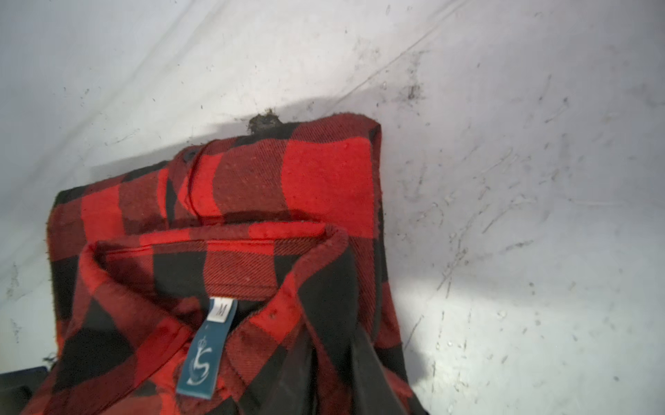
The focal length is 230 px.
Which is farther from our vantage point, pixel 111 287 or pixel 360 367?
pixel 111 287

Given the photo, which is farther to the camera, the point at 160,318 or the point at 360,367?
the point at 160,318

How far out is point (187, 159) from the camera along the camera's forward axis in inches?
5.46

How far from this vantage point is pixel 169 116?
0.593ft

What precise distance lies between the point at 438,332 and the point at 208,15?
24.2 cm

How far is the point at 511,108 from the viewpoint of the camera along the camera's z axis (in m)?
0.111

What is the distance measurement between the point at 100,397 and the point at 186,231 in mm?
99

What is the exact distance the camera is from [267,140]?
12.1cm

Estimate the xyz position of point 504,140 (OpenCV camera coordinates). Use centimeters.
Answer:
(8.5, -2.8, 11.2)

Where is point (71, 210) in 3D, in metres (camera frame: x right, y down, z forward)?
(-0.202, 0.006, 0.183)

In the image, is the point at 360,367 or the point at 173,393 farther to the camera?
the point at 173,393

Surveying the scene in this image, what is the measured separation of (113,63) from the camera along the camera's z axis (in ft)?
0.654

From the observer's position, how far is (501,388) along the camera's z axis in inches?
4.56

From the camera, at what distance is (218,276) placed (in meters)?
0.123

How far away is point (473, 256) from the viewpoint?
118mm

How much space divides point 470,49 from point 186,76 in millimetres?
187

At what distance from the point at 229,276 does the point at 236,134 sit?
3.55 inches

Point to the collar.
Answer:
(309,258)
